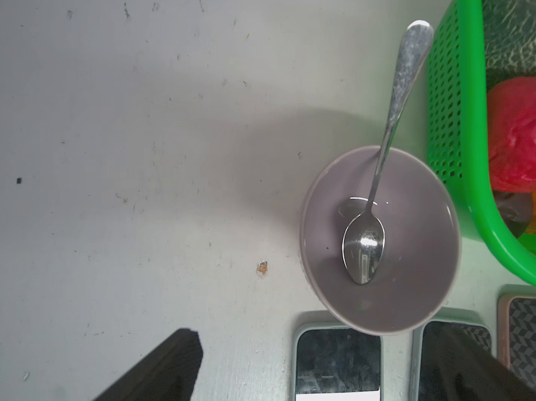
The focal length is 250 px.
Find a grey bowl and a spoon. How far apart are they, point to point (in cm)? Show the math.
Grey bowl: at (389, 305), depth ≈ 17.6 cm
Spoon: at (364, 235), depth ≈ 20.2 cm
Offset in the image plane ≈ 4.1 cm
Depth offset = 20.2 - 17.6 = 2.6 cm
Total distance = √(offset in the image plane² + depth offset²) = √(4.1² + 2.6²) = 4.9 cm
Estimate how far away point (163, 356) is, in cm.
7.6
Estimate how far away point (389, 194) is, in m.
0.211
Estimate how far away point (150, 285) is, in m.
0.203
